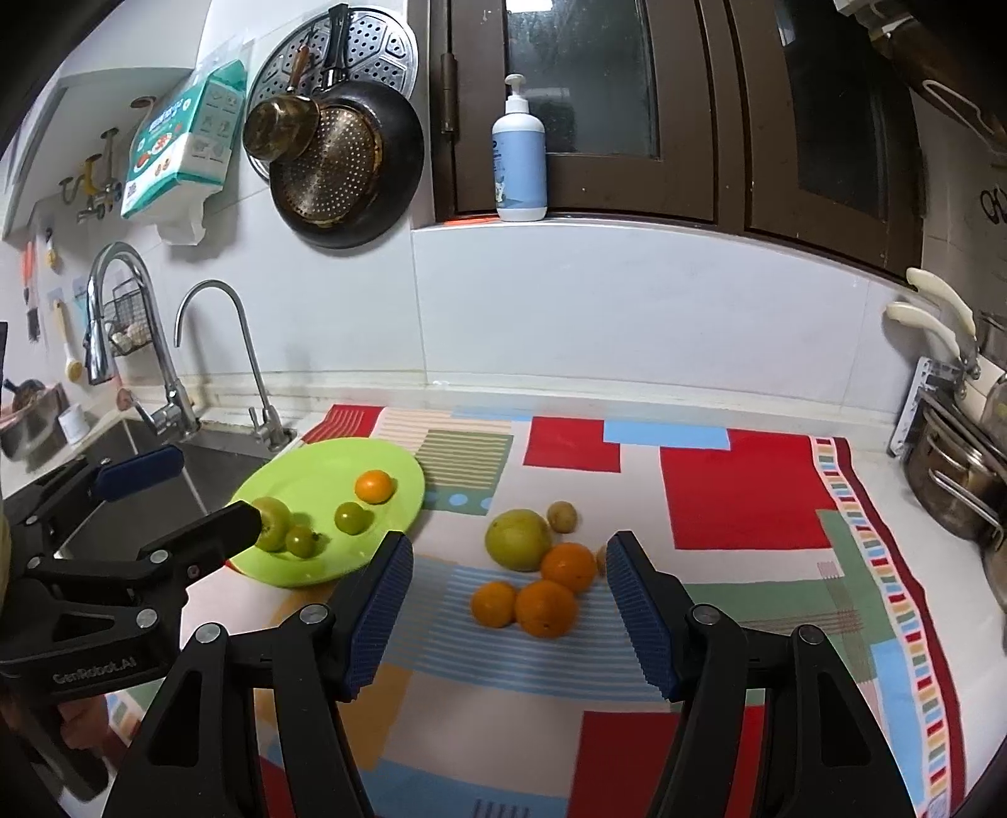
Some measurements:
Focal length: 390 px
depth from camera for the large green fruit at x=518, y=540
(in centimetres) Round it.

28 centimetres

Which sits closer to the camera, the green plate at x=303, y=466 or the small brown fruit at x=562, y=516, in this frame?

the small brown fruit

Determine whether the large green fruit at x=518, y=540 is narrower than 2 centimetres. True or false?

false

